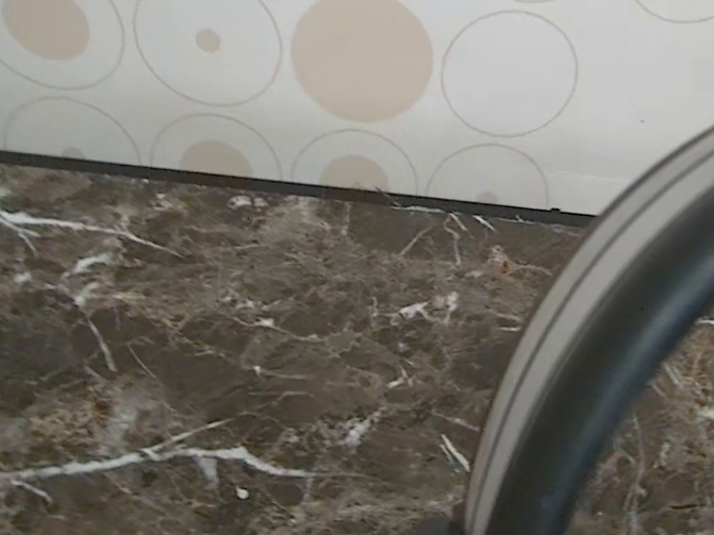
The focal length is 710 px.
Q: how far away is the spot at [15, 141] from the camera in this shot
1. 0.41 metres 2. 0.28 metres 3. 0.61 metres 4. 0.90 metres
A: 3
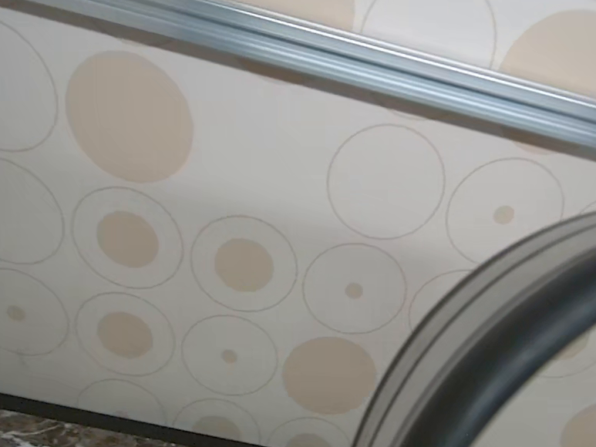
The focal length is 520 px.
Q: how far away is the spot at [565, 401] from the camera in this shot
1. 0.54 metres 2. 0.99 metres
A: 1
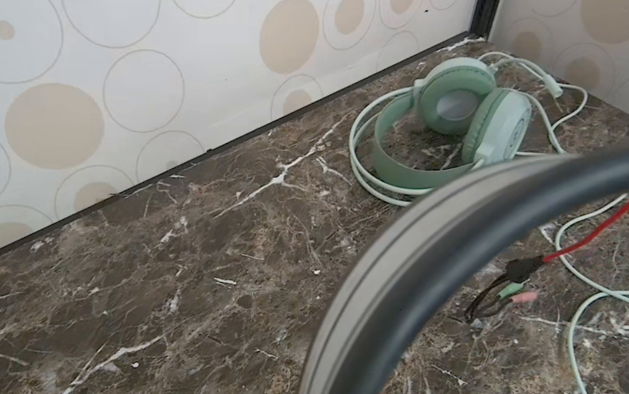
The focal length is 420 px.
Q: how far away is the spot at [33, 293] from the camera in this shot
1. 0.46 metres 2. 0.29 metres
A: 1
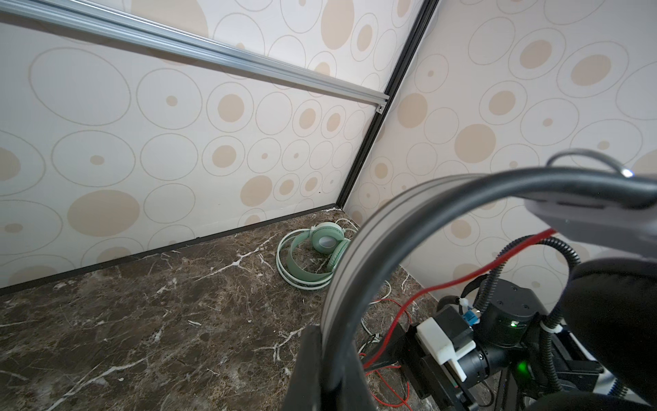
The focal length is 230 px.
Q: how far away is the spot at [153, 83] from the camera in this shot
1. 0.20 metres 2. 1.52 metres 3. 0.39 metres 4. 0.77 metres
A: 3
